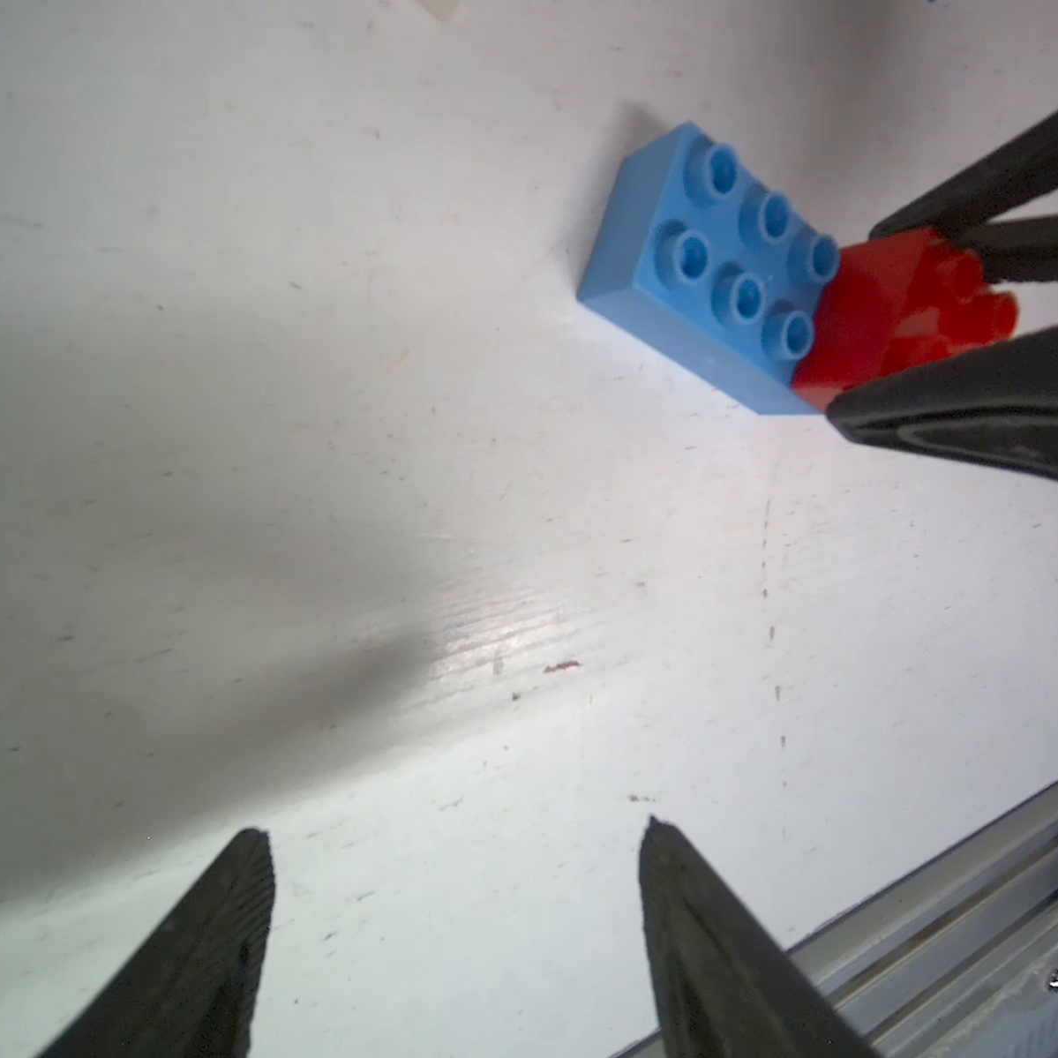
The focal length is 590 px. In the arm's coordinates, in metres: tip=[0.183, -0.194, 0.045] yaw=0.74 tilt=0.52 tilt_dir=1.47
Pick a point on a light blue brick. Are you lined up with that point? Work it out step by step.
Light blue brick: pixel (707, 266)
Where the gripper would land: (398, 748)
Error right in the image ~ 0.057 m
Error up in the image ~ 0.093 m
Image right, in the arm's axes = (cos(yaw), sin(yaw)) = (cos(0.74), sin(0.74)) = (0.738, 0.674)
Image up, in the arm's axes = (-sin(yaw), cos(yaw)) = (-0.674, 0.738)
Move = error right * image right + error up * image up = 0.057 * (0.738, 0.674) + 0.093 * (-0.674, 0.738) = (-0.021, 0.107) m
New position = tip + move = (0.183, -0.194) + (-0.021, 0.107) = (0.162, -0.087) m
Distance to move = sqrt((-0.021)**2 + 0.107**2) = 0.109 m
Lined up (within 0.02 m)? 0.109 >= 0.02, so no
